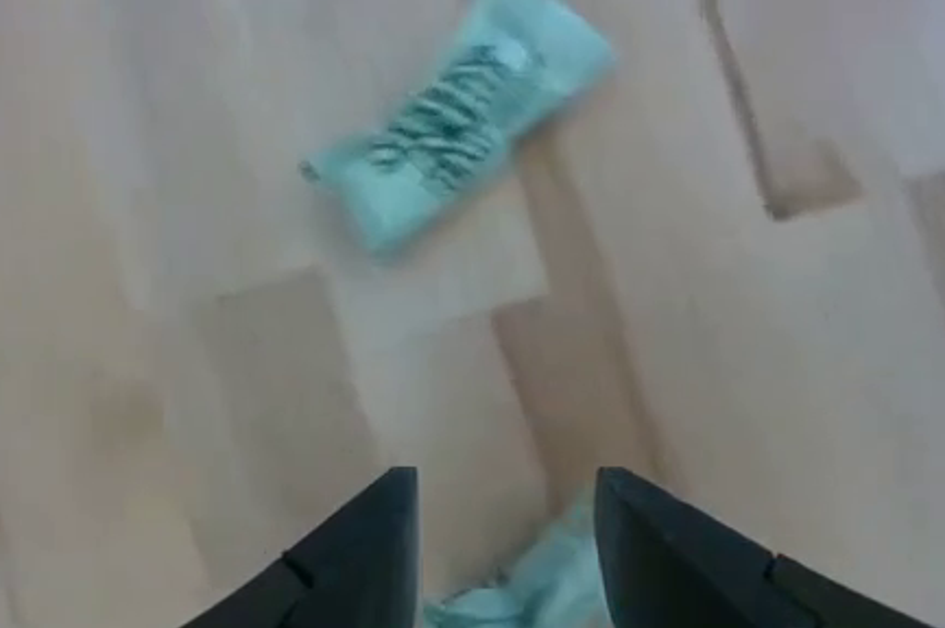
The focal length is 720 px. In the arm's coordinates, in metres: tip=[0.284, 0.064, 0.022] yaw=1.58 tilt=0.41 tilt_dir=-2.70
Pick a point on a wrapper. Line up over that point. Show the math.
Wrapper: at (513, 618)
Where the gripper would land: (537, 479)
Error right in the image ≈ -0.004 m
Error up in the image ≈ -0.027 m
Image right, in the arm's axes = (cos(yaw), sin(yaw)) = (cos(1.58), sin(1.58)) = (-0.009, 1.000)
Image up, in the arm's axes = (-sin(yaw), cos(yaw)) = (-1.000, -0.009)
Move = error right × image right + error up × image up = -0.004 × (-0.009, 1.000) + (-0.027) × (-1.000, -0.009) = (0.027, -0.004) m
Goal = tip + move = (0.284, 0.064) + (0.027, -0.004) = (0.311, 0.060) m
Length of the move = √(0.027² + (-0.004)²) = 0.027 m
Already lined up (within 0.02 m)? 0.027 ≥ 0.02, so no
